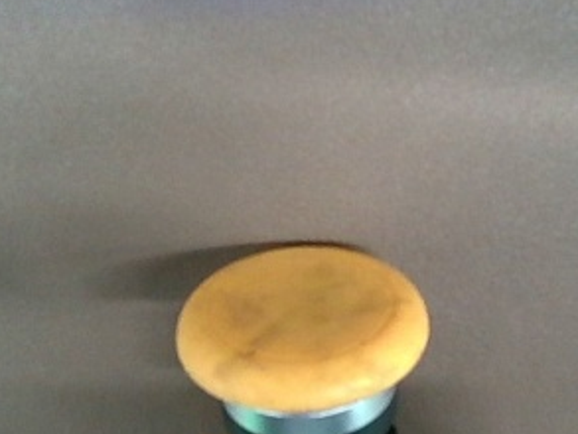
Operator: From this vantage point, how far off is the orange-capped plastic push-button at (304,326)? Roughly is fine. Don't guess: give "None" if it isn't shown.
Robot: The orange-capped plastic push-button at (304,326) lies at roughly 109 mm from the camera.
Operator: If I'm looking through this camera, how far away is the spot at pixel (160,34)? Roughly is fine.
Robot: The spot at pixel (160,34) is at a depth of 119 mm.
